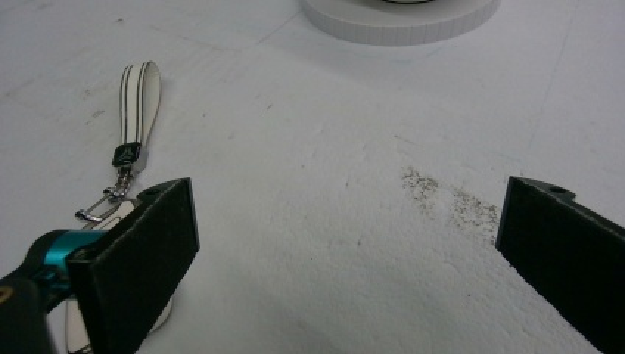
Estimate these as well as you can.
From the viewpoint of this photo, the strap at [139, 95] is 205 millimeters away.
From the viewpoint of this photo, the spot at [210, 219] is 163 millimeters away.
From the viewpoint of this photo, the spot at [596, 242] is 64 millimeters away.
From the viewpoint of this photo, the spot at [506, 123] is 177 millimeters away.
From the viewpoint of this photo, the spot at [554, 179] is 153 millimeters away.
From the viewpoint of this photo, the spot at [159, 191] is 80 millimeters away.
